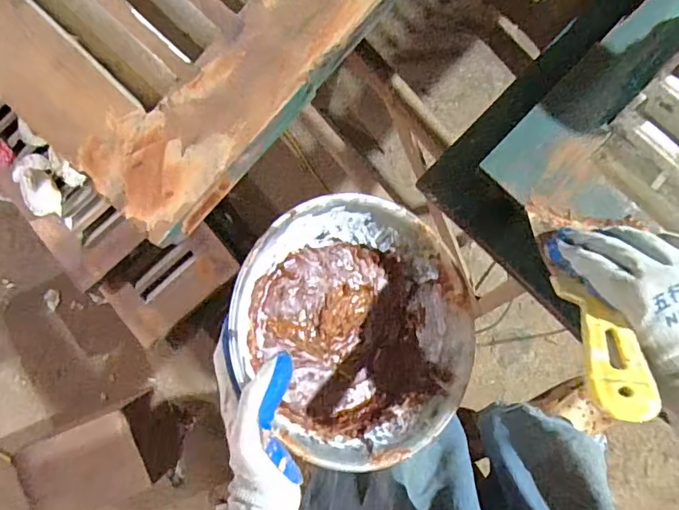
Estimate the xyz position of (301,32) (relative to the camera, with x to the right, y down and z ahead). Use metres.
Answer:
(-0.024, -0.142, 0.327)

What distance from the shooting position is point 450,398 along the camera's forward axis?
431 mm

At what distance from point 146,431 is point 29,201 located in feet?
1.824

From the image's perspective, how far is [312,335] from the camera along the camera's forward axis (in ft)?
1.513

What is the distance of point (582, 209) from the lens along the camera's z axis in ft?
1.465

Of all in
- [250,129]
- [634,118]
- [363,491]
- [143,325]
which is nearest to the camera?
[250,129]

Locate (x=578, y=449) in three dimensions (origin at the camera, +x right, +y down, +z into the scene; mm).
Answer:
(315, 257, 675)

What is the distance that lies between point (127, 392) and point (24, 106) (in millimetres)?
1146

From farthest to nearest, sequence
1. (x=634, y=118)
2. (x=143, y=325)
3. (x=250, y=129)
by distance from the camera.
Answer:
(x=143, y=325) → (x=634, y=118) → (x=250, y=129)

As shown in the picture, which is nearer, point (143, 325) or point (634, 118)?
point (634, 118)

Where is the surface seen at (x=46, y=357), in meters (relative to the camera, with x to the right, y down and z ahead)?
(-0.769, 0.269, 1.348)

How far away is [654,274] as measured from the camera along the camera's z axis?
1.118ft

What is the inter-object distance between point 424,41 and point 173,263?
770 mm

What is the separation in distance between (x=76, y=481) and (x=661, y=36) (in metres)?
1.325

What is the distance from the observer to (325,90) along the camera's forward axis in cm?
123.4

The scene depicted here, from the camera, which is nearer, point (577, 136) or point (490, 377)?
point (577, 136)

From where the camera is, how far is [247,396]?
1.138ft

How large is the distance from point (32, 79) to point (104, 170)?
77mm

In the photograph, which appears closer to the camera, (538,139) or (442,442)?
(538,139)

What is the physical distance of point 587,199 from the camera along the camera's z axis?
0.446 metres

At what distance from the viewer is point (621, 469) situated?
4.002 feet

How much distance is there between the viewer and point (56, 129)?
0.338 metres

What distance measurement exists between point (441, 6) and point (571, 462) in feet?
3.326
